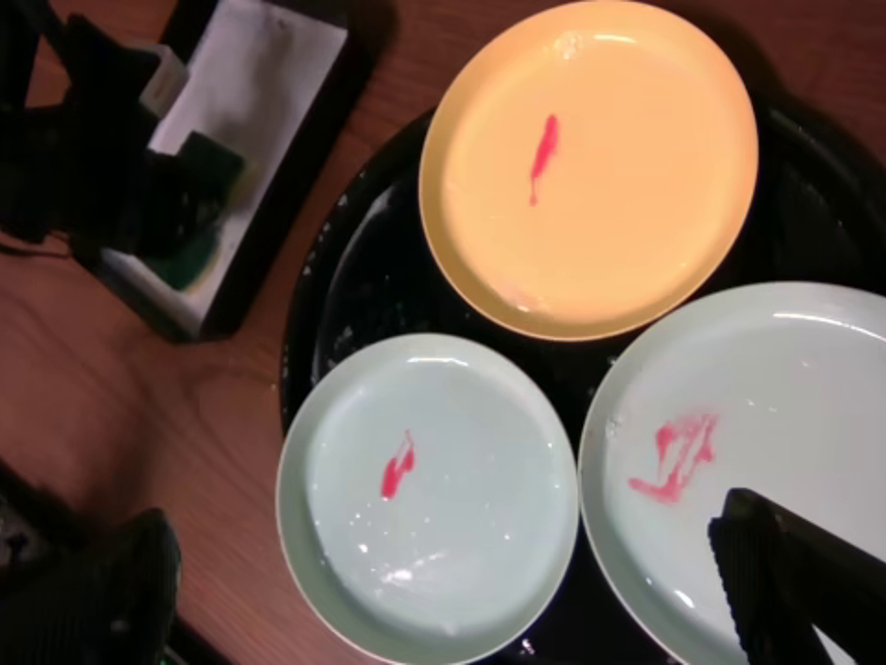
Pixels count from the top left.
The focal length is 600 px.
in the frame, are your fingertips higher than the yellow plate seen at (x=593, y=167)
no
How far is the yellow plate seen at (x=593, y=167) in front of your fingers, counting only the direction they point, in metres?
0.274
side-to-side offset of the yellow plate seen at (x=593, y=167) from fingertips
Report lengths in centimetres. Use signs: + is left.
-9.0
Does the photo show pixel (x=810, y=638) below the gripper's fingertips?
yes
